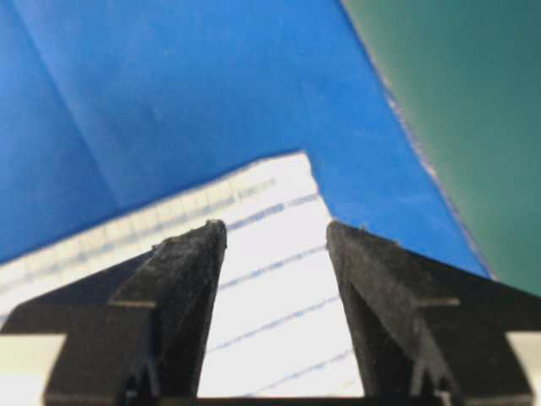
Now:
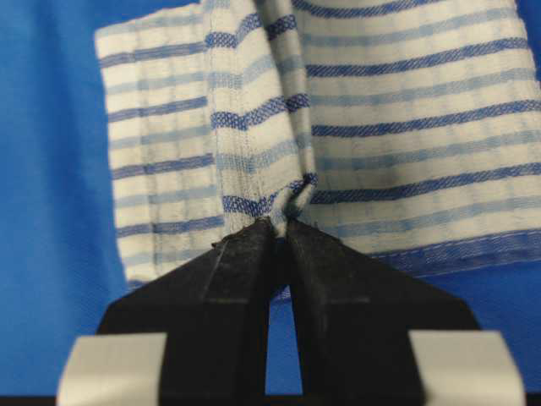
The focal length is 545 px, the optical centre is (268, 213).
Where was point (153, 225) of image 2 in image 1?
out of view
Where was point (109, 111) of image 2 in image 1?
out of view
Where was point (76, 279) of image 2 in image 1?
out of view
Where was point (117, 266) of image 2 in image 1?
out of view
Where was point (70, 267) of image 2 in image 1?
out of view
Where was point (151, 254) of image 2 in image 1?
out of view
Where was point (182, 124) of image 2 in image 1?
out of view
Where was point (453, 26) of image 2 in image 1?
out of view
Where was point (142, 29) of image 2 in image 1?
out of view
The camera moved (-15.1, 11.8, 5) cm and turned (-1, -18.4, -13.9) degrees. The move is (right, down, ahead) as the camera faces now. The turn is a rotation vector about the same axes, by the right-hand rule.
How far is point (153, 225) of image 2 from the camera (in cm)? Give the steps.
Match in image 1: out of view, so can't triangulate
Depth by eye: about 23.9 cm
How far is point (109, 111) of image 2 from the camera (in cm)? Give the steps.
Match in image 1: out of view, so can't triangulate
Depth by eye: about 25.2 cm
